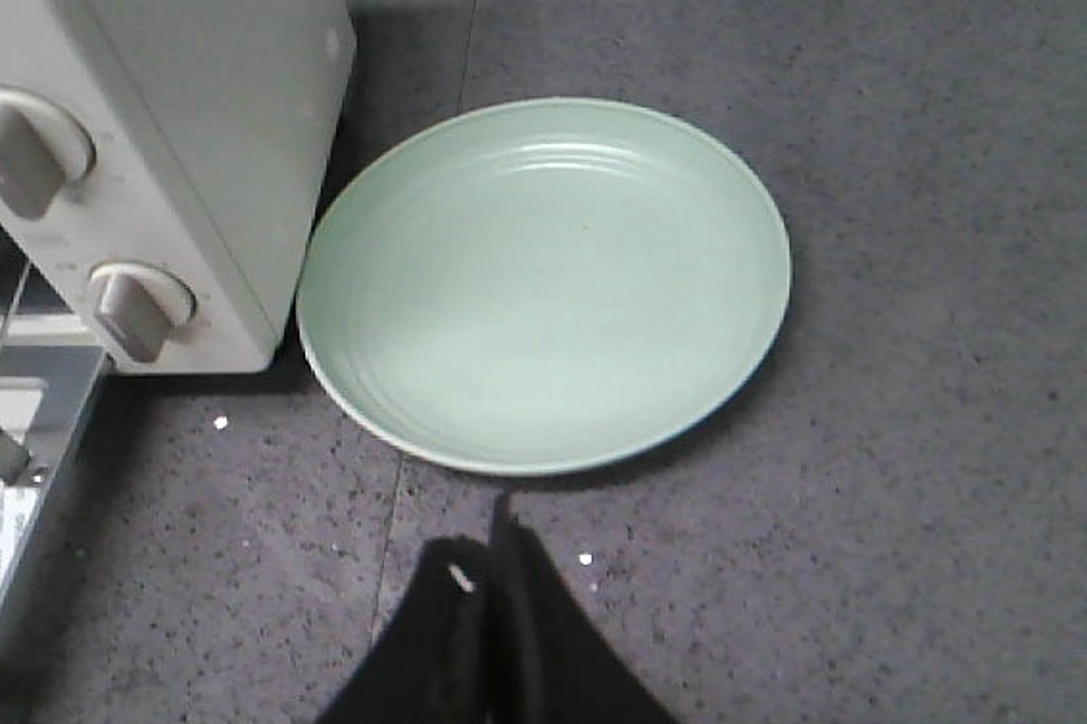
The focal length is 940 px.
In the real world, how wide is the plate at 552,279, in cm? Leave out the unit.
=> 19.3
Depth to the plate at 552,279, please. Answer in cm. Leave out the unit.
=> 40.5
